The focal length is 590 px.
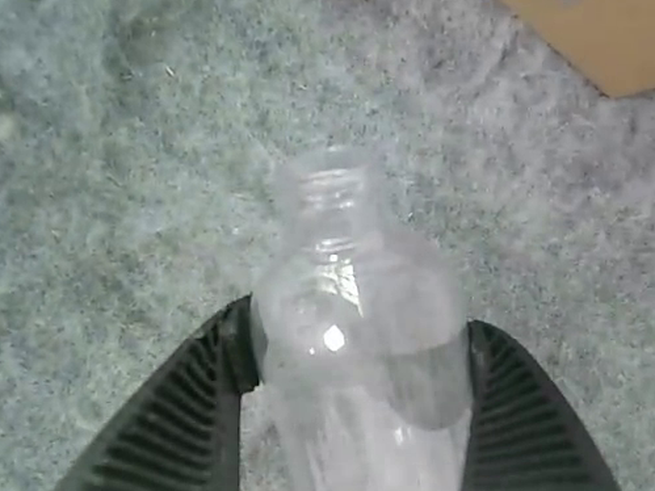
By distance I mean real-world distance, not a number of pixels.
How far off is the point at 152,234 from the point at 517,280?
0.358 feet

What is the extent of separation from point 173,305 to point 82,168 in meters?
0.046

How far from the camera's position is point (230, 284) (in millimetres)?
173

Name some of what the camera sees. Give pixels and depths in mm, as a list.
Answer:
- cardboard box (588, 11): 145 mm
- grey carpet (89, 116): 169 mm
- uncapped bottle (356, 378): 128 mm

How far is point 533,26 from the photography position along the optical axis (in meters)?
0.170

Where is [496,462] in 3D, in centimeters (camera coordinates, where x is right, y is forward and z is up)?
(2.5, 8.8, -3.2)

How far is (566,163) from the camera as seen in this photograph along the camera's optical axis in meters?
0.179

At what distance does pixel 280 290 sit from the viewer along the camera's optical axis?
13.1 cm

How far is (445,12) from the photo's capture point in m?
0.174

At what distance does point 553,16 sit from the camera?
15.8cm

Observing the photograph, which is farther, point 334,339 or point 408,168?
point 408,168

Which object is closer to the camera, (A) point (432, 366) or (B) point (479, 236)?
(A) point (432, 366)

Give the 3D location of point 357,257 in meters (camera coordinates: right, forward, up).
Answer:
(0.007, 0.132, -0.003)

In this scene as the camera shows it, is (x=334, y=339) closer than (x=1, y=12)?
Yes

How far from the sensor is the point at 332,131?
17.4 cm

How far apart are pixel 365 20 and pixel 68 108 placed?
0.087m

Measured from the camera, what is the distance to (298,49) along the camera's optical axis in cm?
17.2

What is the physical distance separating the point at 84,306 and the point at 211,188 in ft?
0.158
